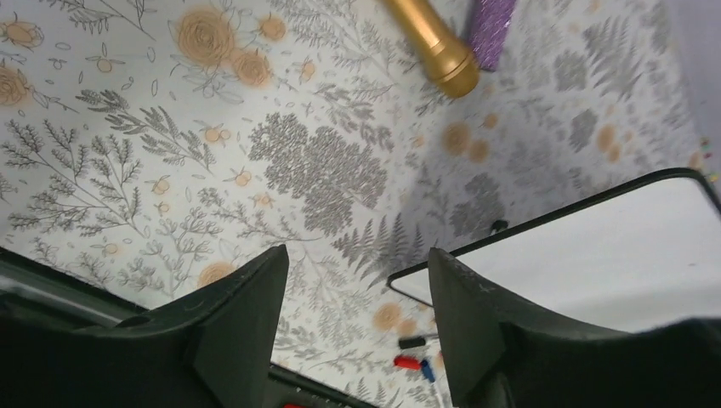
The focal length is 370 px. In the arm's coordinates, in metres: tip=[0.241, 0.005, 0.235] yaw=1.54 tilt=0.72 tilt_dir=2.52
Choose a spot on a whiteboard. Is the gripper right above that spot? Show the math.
Whiteboard: pixel (616, 263)
Going straight down, the gripper lands at: (254, 165)
Gap right in the picture ≈ 0.295 m
Gap up in the picture ≈ -0.088 m
Picture right, in the arm's axes = (cos(yaw), sin(yaw)) = (cos(1.54), sin(1.54)) = (0.031, 1.000)
Picture up, in the arm's axes = (-sin(yaw), cos(yaw)) = (-1.000, 0.031)
Move = gap right × picture right + gap up × picture up = 0.295 × (0.031, 1.000) + (-0.088) × (-1.000, 0.031) = (0.097, 0.292) m
New position = tip + move = (0.241, 0.005) + (0.097, 0.292) = (0.338, 0.297) m
Distance to move = √(0.097² + 0.292²) = 0.308 m
Lined up (within 0.02 m)? 0.308 ≥ 0.02, so no
